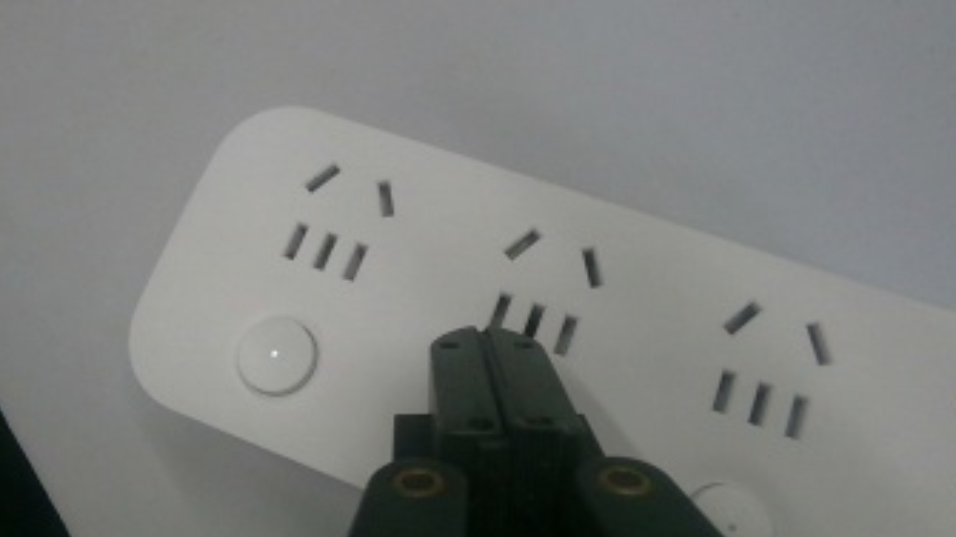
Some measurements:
Suppose the image is cut in two down the middle and only the right piece is saved. Is the white power strip in the saved piece? yes
A cursor meant for the white power strip was placed on the round button near (278,347) by mistake. Which direction, as seen in this photo, corrects it: left or right? right
